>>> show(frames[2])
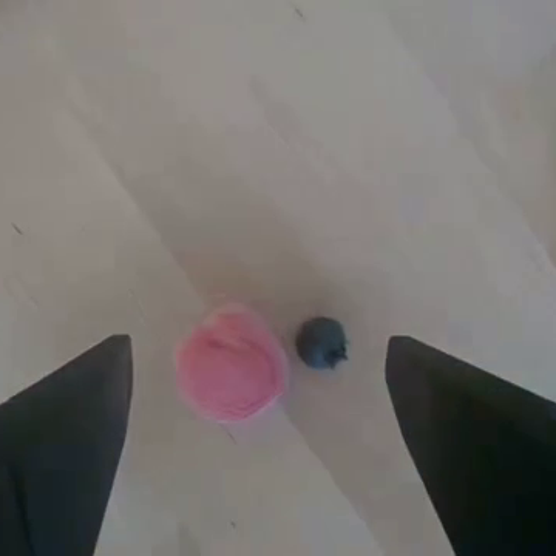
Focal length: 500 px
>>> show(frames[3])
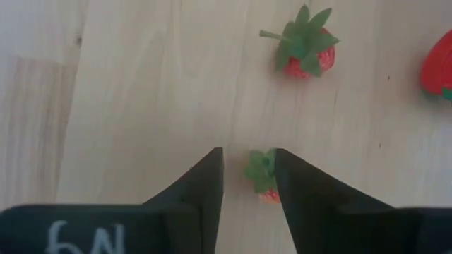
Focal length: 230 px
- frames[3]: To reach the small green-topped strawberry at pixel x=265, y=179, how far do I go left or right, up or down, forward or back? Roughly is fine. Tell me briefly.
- Looks like 12 mm to the right, 19 mm down and 15 mm forward.
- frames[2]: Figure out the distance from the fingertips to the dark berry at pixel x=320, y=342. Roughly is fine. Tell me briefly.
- The dark berry at pixel x=320, y=342 is 37 mm away.
